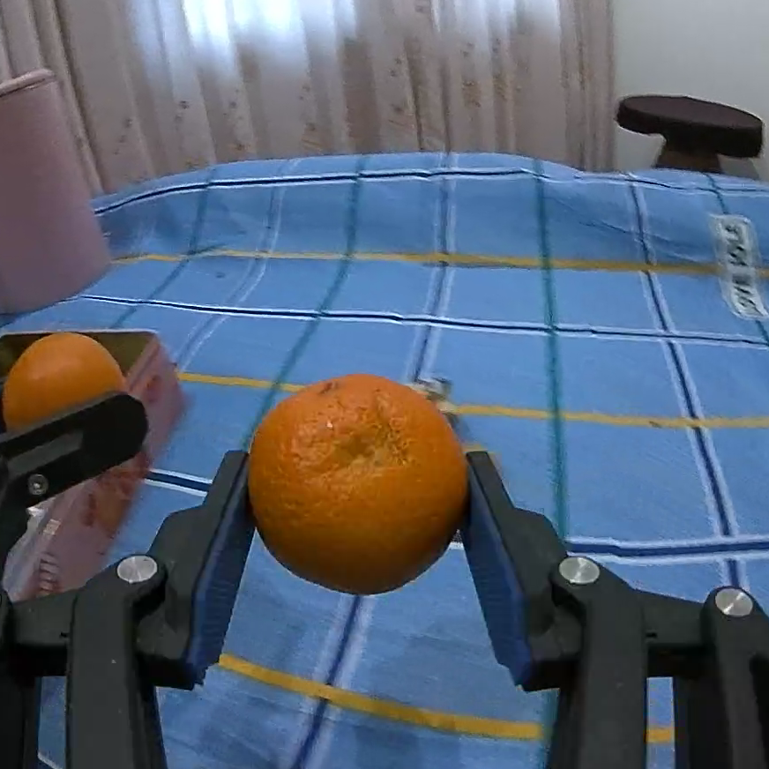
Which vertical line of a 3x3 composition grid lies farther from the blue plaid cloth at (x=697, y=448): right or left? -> Left
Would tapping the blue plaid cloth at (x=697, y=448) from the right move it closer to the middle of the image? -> Yes
